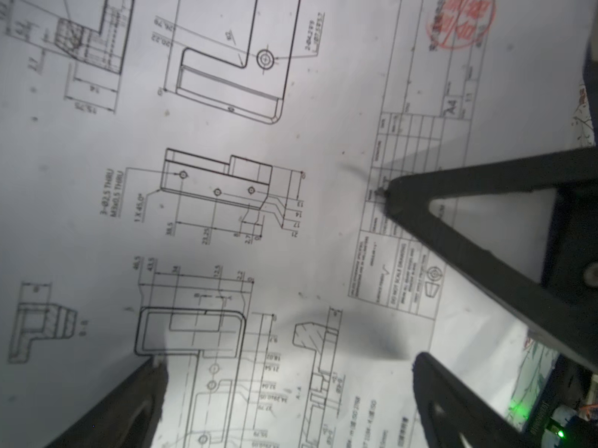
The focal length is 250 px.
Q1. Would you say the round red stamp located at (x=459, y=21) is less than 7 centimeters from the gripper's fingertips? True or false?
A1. False

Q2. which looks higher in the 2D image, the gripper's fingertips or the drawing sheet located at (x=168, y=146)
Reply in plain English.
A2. The drawing sheet located at (x=168, y=146) is higher in the 2D image.

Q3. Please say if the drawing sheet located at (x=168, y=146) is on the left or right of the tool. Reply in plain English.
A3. The drawing sheet located at (x=168, y=146) lies to the gripper's left.

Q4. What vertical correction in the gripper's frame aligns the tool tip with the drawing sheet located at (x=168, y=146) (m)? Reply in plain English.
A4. The gripper's vertical error to the drawing sheet located at (x=168, y=146), expressed in its own frame, is 0.070 meters up.

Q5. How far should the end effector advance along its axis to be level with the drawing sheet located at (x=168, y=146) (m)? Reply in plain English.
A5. The gripper's remaining advance to be level with the drawing sheet located at (x=168, y=146) is 0.035 meters.

